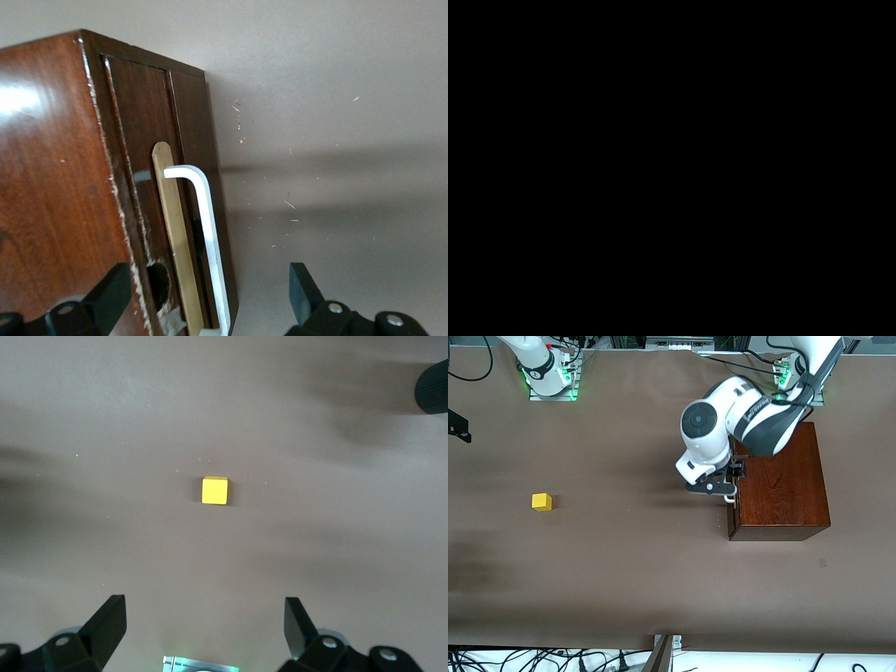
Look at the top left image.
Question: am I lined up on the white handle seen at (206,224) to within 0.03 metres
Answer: Yes.

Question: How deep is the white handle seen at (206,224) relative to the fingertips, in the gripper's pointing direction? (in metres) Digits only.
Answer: 0.046

